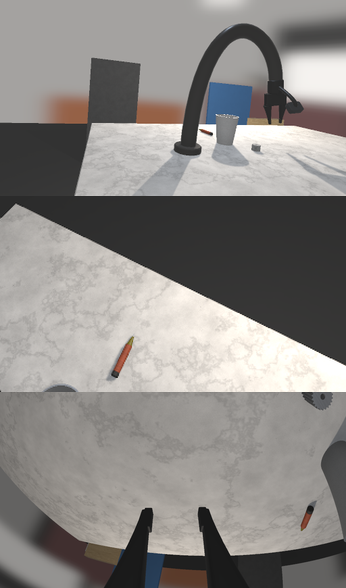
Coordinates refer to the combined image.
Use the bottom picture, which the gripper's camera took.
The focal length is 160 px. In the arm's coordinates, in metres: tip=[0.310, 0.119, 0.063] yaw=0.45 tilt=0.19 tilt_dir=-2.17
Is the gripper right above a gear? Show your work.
Gear: at (318, 400)
Going straight down, the gripper lands at: (186, 450)
Error right in the image: about 0.127 m
Error up in the image: about 0.098 m
Image right, in the arm's axes = (cos(yaw), sin(yaw)) = (cos(0.45), sin(0.45)) = (0.900, 0.435)
Image up, in the arm's axes = (-sin(yaw), cos(yaw)) = (-0.435, 0.900)
Move = error right * image right + error up * image up = 0.127 * (0.900, 0.435) + 0.098 * (-0.435, 0.900) = (0.072, 0.143) m
Goal = tip + move = (0.310, 0.119) + (0.072, 0.143) = (0.382, 0.262) m
Length of the move = sqrt(0.072^2 + 0.143^2) = 0.160 m
Lined up (within 0.02 m)? 0.160 >= 0.02, so no
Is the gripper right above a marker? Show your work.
Marker: at (306, 517)
Going straight down, the gripper lands at: (186, 450)
Error right in the image: about 0.248 m
Error up in the image: about -0.099 m
Image right, in the arm's axes = (cos(yaw), sin(yaw)) = (cos(0.45), sin(0.45)) = (0.900, 0.435)
Image up, in the arm's axes = (-sin(yaw), cos(yaw)) = (-0.435, 0.900)
Move = error right * image right + error up * image up = 0.248 * (0.900, 0.435) + (-0.099) * (-0.435, 0.900) = (0.266, 0.019) m
Goal = tip + move = (0.310, 0.119) + (0.266, 0.019) = (0.576, 0.138) m
Length of the move = sqrt(0.266^2 + 0.019^2) = 0.267 m
Lined up (within 0.02 m)? 0.267 >= 0.02, so no
